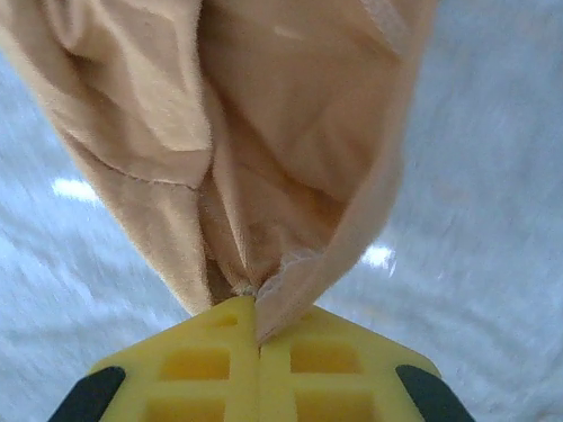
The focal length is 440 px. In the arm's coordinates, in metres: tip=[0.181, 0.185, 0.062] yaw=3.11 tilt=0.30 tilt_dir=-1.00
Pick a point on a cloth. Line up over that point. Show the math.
Cloth: at (214, 38)
Going straight down, the gripper lands at: (285, 231)
Offset right in the picture ≈ -0.019 m
Offset up in the picture ≈ 0.060 m
Picture right, in the arm's axes = (cos(yaw), sin(yaw)) = (cos(3.11), sin(3.11)) = (-1.000, 0.032)
Picture up, in the arm's axes = (-sin(yaw), cos(yaw)) = (-0.032, -1.000)
Move = offset right · picture right + offset up · picture up = -0.019 · (-1.000, 0.032) + 0.060 · (-0.032, -1.000) = (0.017, -0.061) m
Target = tip + move = (0.181, 0.185) + (0.017, -0.061) = (0.198, 0.124) m
Length of the move = √(0.017² + (-0.061)²) = 0.063 m
Lined up to begin with (within 0.02 m)? 0.063 ≥ 0.02, so no
